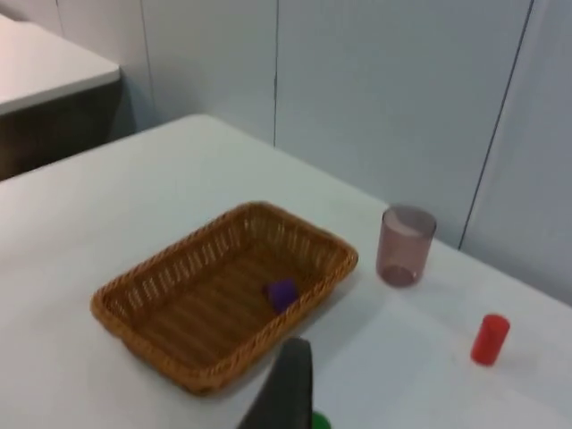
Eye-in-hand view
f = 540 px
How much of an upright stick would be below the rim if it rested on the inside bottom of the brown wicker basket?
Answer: 2.4 inches
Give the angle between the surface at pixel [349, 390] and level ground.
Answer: 0°
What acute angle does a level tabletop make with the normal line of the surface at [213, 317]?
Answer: 89°
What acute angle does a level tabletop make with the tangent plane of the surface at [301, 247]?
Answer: 74°
